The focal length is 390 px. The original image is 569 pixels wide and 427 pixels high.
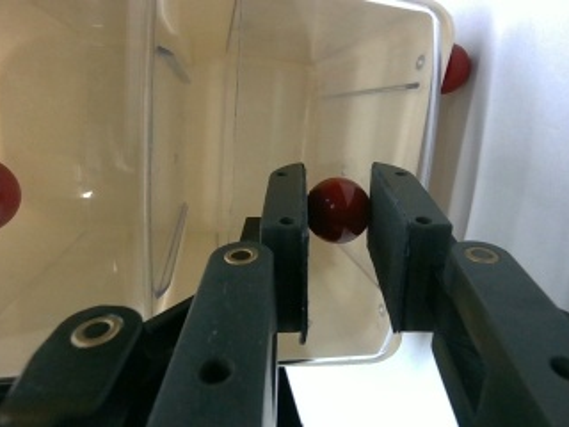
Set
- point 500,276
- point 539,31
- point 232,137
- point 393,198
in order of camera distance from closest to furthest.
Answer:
point 500,276 < point 393,198 < point 539,31 < point 232,137

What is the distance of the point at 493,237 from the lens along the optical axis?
12.3 cm

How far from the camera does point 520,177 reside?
112 mm

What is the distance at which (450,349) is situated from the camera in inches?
2.65

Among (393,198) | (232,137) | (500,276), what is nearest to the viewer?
(500,276)

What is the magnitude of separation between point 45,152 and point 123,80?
66 millimetres

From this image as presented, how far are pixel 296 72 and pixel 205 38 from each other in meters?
0.06

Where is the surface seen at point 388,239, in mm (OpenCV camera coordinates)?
(23, 6, 82)

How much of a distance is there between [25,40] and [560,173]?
262 mm

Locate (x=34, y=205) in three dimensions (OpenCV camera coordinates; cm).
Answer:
(-15.3, -0.5, 24.7)

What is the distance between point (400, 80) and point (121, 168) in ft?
0.62

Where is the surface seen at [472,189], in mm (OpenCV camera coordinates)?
(67, -9, 134)

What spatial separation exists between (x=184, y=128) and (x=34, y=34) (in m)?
0.09

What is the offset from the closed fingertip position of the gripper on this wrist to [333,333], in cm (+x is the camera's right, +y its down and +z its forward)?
(0.2, 4.7, 4.5)

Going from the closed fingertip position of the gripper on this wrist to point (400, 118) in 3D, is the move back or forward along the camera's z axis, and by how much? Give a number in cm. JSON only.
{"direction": "forward", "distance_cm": 3.4}

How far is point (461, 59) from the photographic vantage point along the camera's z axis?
0.429 feet

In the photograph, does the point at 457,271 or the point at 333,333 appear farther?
the point at 333,333

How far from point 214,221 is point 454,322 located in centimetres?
20.3

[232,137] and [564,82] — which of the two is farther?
[232,137]

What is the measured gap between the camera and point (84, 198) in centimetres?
25.7

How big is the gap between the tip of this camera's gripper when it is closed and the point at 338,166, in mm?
109

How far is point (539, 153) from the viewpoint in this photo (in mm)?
105

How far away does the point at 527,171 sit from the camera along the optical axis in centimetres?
10.9

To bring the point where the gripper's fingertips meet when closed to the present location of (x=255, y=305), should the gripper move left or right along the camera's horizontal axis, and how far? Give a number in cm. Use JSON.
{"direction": "left", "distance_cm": 2.2}

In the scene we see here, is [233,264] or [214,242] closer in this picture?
[233,264]

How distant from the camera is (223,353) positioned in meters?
0.05

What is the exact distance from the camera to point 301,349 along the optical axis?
0.14m
